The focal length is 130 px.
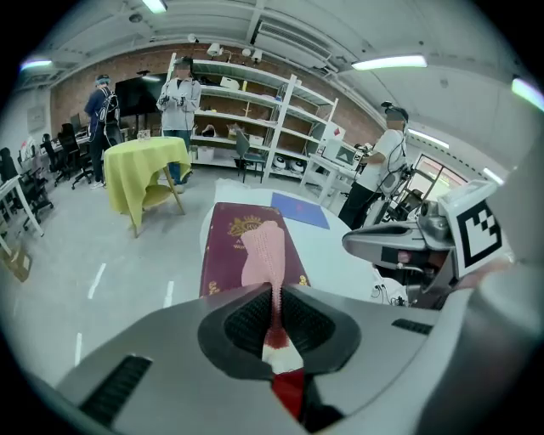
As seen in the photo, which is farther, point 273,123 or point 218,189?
point 273,123

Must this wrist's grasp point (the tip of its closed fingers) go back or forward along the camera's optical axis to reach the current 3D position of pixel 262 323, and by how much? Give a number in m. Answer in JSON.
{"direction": "back", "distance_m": 0.021}

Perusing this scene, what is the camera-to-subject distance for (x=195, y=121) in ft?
6.183

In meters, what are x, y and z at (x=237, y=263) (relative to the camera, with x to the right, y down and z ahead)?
(-0.052, 0.064, 0.178)

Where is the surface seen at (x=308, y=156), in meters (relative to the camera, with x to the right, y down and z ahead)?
(0.792, -1.450, 2.733)

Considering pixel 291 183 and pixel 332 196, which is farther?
pixel 291 183

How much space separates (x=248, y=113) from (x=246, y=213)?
113.13 inches

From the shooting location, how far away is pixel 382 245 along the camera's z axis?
4.42 inches

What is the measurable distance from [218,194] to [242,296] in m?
0.305

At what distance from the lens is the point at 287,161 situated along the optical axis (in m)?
2.753

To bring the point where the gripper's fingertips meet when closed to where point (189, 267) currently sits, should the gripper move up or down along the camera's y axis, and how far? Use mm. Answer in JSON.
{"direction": "down", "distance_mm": 289}

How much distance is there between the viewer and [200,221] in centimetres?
115.8

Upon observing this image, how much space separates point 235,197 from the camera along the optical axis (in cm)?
35.1

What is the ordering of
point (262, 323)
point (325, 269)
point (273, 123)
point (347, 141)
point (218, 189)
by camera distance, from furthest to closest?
point (347, 141) → point (273, 123) → point (218, 189) → point (325, 269) → point (262, 323)

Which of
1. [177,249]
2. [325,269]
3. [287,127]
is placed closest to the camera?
[325,269]

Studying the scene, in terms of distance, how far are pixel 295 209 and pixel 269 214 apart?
17.0 cm

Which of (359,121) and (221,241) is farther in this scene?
(359,121)

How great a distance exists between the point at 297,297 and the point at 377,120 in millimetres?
4887

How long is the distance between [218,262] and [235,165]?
240.2 centimetres

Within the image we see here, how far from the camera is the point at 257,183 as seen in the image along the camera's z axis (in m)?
2.222

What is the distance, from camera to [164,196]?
0.871 metres

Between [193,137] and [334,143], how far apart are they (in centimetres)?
214.3

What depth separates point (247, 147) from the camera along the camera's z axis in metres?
1.683

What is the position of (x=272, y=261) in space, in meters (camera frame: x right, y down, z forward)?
(-0.001, 0.034, 0.103)

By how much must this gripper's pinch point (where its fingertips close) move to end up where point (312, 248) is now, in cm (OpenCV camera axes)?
(9.0, 2.0, 20.3)

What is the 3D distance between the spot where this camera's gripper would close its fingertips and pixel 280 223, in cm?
17.5

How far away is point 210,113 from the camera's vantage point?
5.147ft
